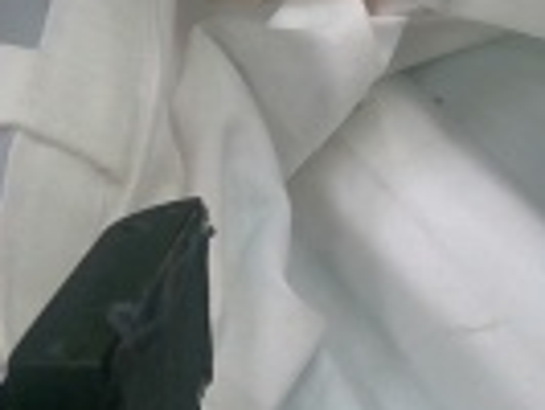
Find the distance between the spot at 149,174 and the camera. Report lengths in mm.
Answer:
232 mm
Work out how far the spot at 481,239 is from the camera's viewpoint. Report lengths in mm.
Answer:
269 mm
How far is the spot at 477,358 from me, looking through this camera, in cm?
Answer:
24.2 cm
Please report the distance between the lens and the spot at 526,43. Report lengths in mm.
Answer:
320 mm
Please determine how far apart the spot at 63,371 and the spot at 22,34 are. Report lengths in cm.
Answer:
35.5 cm
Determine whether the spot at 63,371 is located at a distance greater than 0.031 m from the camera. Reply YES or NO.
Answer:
YES
